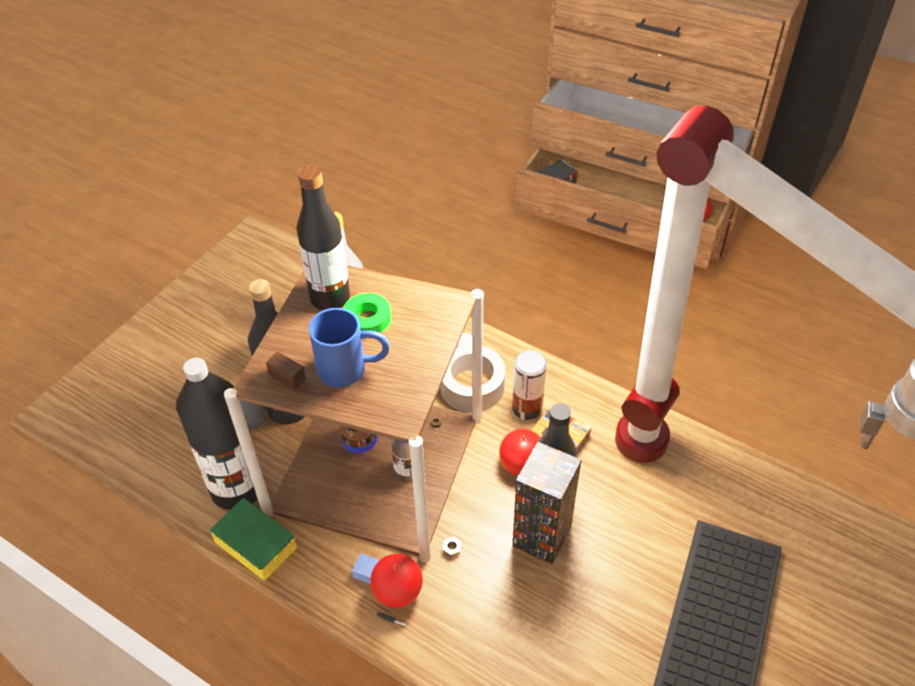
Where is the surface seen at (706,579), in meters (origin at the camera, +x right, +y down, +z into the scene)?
(0.370, 0.352, 1.415)

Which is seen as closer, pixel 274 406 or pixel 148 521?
pixel 274 406

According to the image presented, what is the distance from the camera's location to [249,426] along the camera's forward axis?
159.7 cm

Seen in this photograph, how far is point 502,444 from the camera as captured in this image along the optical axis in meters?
1.531

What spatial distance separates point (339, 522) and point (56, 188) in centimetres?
204.9

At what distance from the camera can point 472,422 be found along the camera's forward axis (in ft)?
5.302

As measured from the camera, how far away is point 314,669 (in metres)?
2.008

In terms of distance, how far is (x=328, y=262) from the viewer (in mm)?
1305

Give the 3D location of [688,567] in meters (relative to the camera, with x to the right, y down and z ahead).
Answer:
(0.348, 0.338, 1.431)

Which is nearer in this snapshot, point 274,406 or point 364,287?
point 274,406

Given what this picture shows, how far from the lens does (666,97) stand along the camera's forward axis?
2471 millimetres

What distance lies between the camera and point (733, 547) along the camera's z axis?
144.8 centimetres

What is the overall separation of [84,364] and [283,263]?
41.8 centimetres

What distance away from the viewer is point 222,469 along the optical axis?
56.37 inches

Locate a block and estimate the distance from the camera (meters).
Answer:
(286, 371), 1.268 meters

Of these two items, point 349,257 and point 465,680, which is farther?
point 349,257

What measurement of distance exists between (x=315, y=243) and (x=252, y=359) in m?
0.188

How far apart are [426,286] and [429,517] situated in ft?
1.216
